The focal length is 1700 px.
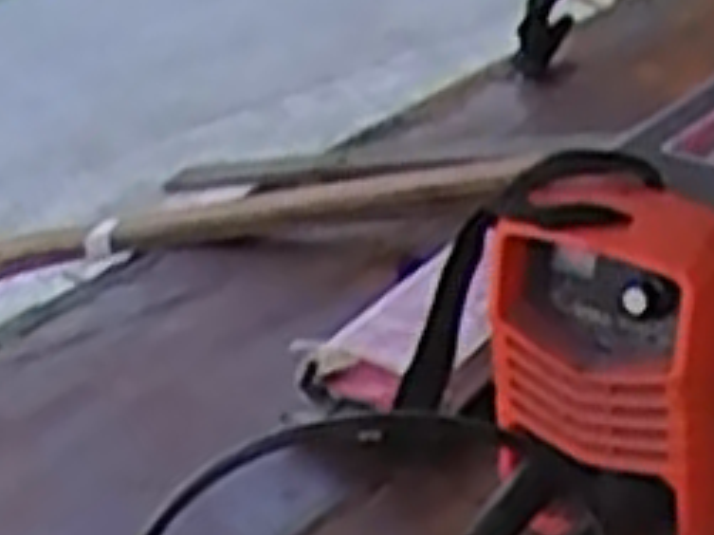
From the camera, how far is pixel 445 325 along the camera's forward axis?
770 mm

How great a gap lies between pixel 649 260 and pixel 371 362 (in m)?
0.221

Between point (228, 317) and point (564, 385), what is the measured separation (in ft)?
1.091

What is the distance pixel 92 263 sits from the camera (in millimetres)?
1108

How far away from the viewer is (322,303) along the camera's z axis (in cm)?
102.9

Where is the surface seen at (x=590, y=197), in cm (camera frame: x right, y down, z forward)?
(9.6, -2.9, 70.7)

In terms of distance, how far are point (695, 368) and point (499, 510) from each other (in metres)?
0.109

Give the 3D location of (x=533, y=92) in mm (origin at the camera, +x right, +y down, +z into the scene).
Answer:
(133, -132, 1290)

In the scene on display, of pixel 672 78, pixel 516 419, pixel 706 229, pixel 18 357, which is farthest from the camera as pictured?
pixel 672 78

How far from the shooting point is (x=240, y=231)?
1110mm

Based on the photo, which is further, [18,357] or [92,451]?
[18,357]

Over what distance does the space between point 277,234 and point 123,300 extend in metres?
0.112

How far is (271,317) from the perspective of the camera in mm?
1005

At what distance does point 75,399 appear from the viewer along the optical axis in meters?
0.918

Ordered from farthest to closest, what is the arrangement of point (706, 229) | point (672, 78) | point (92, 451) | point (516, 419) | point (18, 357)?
point (672, 78) → point (18, 357) → point (92, 451) → point (516, 419) → point (706, 229)

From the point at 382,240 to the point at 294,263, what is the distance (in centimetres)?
5.8

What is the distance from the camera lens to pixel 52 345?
0.992 m

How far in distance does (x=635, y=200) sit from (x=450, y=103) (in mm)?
578

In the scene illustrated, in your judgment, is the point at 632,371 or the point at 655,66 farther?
the point at 655,66

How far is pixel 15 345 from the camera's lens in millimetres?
997

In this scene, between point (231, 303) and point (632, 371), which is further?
point (231, 303)

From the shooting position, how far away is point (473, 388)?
0.845 metres

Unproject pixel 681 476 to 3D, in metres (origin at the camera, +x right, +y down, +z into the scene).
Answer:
(0.133, 0.086, 0.702)
